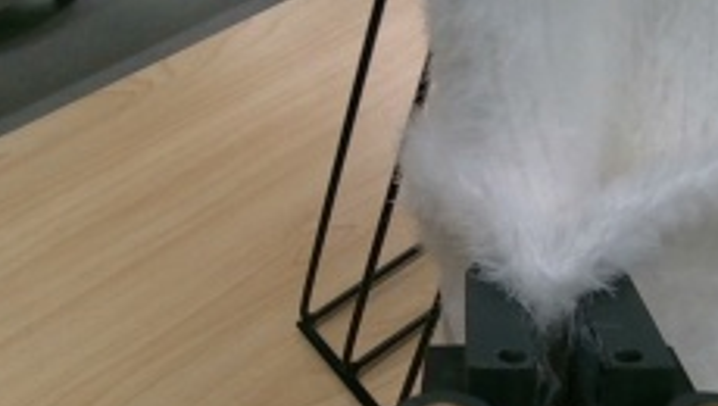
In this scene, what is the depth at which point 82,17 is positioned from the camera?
1.682 metres

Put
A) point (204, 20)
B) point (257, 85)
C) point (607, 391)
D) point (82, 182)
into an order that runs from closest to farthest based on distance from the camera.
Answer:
point (607, 391)
point (82, 182)
point (257, 85)
point (204, 20)

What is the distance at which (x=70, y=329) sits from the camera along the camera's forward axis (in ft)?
0.966

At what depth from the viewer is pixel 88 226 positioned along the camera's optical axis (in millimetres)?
336

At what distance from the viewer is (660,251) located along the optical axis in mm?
88

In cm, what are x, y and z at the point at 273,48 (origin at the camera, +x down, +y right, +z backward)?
(-8.9, -4.7, -41.6)

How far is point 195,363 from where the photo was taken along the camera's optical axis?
0.887 ft

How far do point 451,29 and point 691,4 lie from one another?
3.5cm

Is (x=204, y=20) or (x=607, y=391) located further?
(x=204, y=20)

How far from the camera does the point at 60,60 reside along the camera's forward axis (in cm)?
157.2

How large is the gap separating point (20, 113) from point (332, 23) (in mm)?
1220

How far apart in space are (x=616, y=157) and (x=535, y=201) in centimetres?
1.4

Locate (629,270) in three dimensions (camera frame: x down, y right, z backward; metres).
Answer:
(0.009, 0.037, -0.087)

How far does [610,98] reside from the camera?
0.303 ft

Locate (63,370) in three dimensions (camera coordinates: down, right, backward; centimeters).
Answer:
(6.6, -11.4, -28.0)

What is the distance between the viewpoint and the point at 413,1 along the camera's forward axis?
428mm

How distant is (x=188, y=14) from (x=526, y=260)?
1651mm

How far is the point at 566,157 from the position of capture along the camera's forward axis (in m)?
0.090

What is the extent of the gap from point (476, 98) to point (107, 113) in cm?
33.8

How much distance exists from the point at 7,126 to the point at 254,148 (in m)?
1.250

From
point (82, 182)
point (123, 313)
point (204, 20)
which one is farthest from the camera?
point (204, 20)

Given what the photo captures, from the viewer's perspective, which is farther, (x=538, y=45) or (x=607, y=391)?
(x=538, y=45)

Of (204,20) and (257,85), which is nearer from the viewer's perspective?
(257,85)
